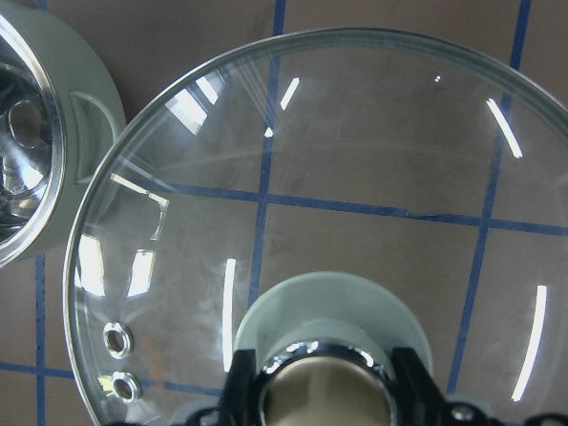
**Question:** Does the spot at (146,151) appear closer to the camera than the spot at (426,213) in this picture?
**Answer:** yes

